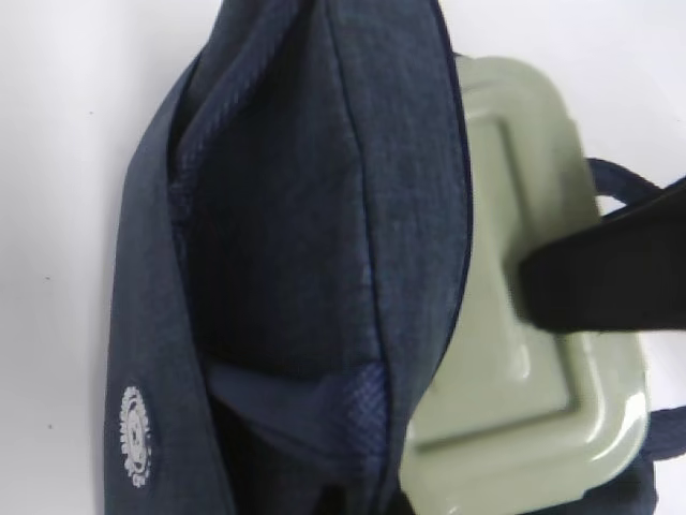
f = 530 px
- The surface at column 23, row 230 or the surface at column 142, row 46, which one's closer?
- Pretty sure it's the surface at column 23, row 230.
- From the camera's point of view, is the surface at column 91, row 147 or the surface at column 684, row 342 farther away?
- It's the surface at column 684, row 342.
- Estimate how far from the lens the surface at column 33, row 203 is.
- I'd say 293 millimetres.
